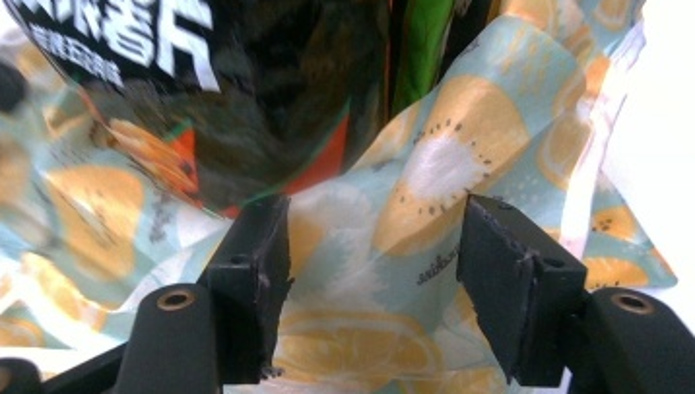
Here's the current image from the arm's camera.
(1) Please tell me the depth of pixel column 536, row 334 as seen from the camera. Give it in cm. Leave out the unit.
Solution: 7.2
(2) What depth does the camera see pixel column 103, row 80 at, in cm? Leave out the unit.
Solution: 12.4
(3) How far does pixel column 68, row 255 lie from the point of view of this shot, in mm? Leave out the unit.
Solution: 183
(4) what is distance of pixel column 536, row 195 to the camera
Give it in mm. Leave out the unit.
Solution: 124
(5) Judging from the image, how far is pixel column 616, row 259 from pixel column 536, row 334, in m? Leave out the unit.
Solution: 0.118
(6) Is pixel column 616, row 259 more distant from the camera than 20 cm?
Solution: No
